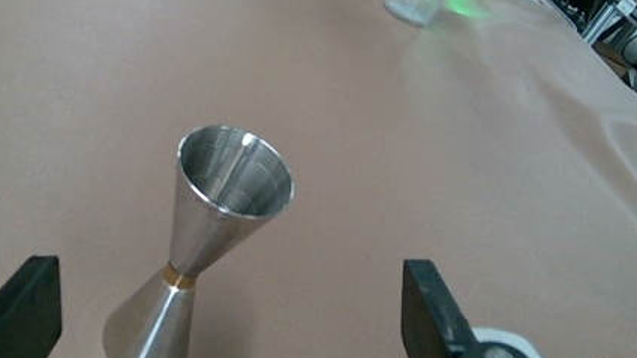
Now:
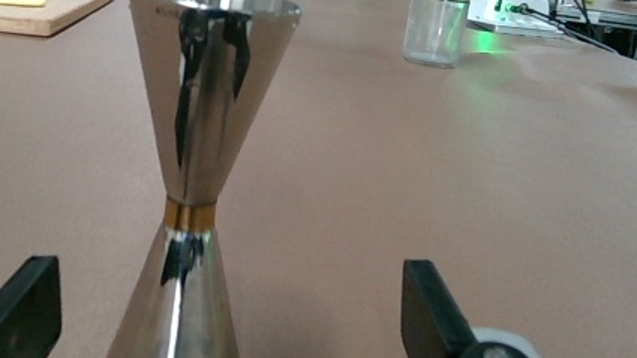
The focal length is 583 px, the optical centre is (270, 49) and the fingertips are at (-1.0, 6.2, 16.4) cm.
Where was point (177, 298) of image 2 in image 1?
[157, 324]
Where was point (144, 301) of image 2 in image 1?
[136, 314]
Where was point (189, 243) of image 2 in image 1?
[176, 295]
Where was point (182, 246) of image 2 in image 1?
[171, 293]
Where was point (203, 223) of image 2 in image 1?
[188, 284]
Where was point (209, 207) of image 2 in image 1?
[194, 277]
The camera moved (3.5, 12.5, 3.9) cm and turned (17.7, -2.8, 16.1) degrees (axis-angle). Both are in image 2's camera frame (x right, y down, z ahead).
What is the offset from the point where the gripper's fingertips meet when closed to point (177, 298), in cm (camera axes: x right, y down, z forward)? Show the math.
Match in image 1: (157, 324)
Lens distortion: small
With the camera's turn undone = (157, 324) rotated by (-17.7, 2.8, -16.1) degrees = (291, 611)
Shift in y = 611 − 298 = 313 px
Pixels from centre = 611 − 49 = 562 px
Depth = (focal length × move down − pixels from centre × move ahead) ÷ shift = (583 × 12.5 − 562 × 3.9) ÷ 313 = (7287.5 − 2191.8) ÷ 313 = 5095.7 ÷ 313 = 16.3 cm
Right of the camera = (x − centre x) × depth ÷ focal length = (177 − 270) × 16.3 ÷ 583 = -2.6 cm
Down from the camera = (y − centre y) × depth ÷ focal length = (298 − 49) × 16.3 ÷ 583 = 7.0 cm
From the fingertips = (right, down, depth) − fingertips = (-2.6, 7.0, 16.3) − (-1.0, 6.2, 16.4) = (-1.6, 0.8, -0.1) cm
Would the fingertips close on that exact spot? yes
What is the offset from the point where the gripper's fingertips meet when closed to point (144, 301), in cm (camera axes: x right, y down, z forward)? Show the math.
Match in image 1: (136, 314)
Lens distortion: small
With the camera's turn undone = (136, 314) rotated by (-17.7, 2.8, -16.1) degrees = (263, 603)
Shift in y = 603 − 301 = 302 px
Pixels from centre = 603 − 49 = 554 px
Depth = (focal length × move down − pixels from centre × move ahead) ÷ shift = (583 × 12.5 − 554 × 3.9) ÷ 302 = (7287.5 − 2160.6) ÷ 302 = 5126.9 ÷ 302 = 17.0 cm
Right of the camera = (x − centre x) × depth ÷ focal length = (144 − 270) × 17.0 ÷ 583 = -3.7 cm
Down from the camera = (y − centre y) × depth ÷ focal length = (301 − 49) × 17.0 ÷ 583 = 7.3 cm
From the fingertips = (right, down, depth) − fingertips = (-3.7, 7.3, 17.0) − (-1.0, 6.2, 16.4) = (-2.7, 1.1, 0.6) cm
Would the fingertips close on that exact spot? maybe
